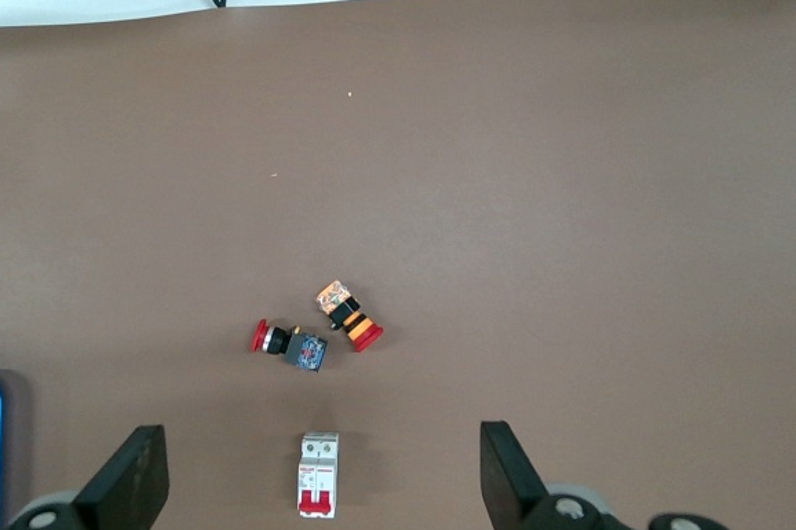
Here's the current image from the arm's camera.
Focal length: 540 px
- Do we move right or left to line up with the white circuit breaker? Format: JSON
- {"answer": "left"}
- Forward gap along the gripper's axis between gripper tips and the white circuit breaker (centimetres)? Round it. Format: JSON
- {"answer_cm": 34}
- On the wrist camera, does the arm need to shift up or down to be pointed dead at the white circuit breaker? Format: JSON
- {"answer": "down"}
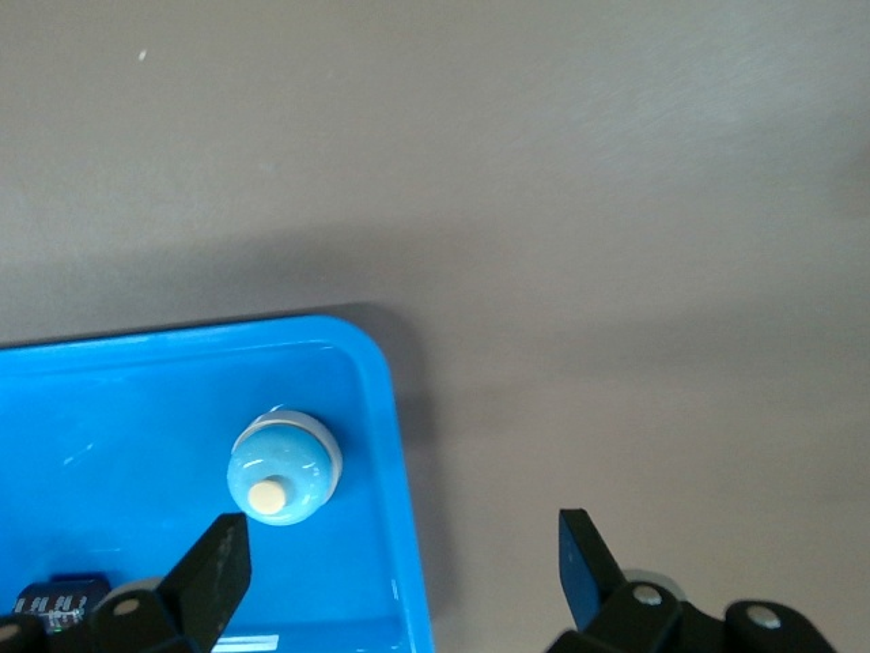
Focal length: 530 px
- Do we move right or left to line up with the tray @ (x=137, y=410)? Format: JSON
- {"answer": "left"}
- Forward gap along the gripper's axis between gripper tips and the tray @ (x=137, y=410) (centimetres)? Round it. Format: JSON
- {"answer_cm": 16}
